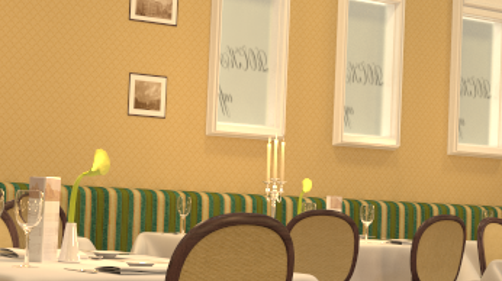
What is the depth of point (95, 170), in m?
4.14
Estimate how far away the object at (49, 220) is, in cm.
418.9
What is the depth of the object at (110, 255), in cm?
457.7
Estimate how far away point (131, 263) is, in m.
4.01
